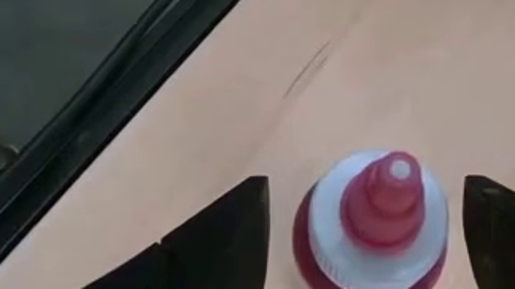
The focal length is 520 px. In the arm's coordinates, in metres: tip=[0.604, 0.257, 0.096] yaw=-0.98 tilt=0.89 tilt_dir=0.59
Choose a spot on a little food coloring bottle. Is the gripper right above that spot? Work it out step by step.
Little food coloring bottle: pixel (366, 242)
Where the gripper would land: (372, 194)
Gap right in the picture ~ -0.003 m
Gap up in the picture ~ -0.014 m
Picture right, in the arm's axes = (cos(yaw), sin(yaw)) = (cos(-0.98), sin(-0.98)) = (0.557, -0.830)
Picture up, in the arm's axes = (-sin(yaw), cos(yaw)) = (0.830, 0.557)
Move = gap right * picture right + gap up * picture up = -0.003 * (0.557, -0.830) + (-0.014) * (0.830, 0.557) = (-0.013, -0.005) m
New position = tip + move = (0.604, 0.257) + (-0.013, -0.005) = (0.591, 0.252) m
Distance to move = sqrt((-0.013)**2 + (-0.005)**2) = 0.014 m
Lined up (within 0.02 m)? 0.014 < 0.02, so yes
